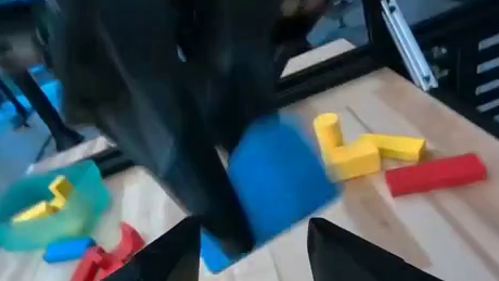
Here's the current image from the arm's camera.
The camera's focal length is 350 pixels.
Operator: Should a stitched panorama frame go on the left or right edge to reveal more space on the side of the gripper opposite the red block @ column 456, row 170?
A: right
B: left
Robot: B
Operator: If the yellow block @ column 355, row 158 and the red block @ column 456, row 170 swapped places, which way would the yellow block @ column 355, row 158 have to move across the image, right or left?
A: left
B: right
Robot: B
Operator: A vertical line starts at the photo's centre and slides sideways. To cross the yellow block @ column 355, row 158 before reaching a side edge, which way should it slide, left or right?
A: right
B: left
Robot: A
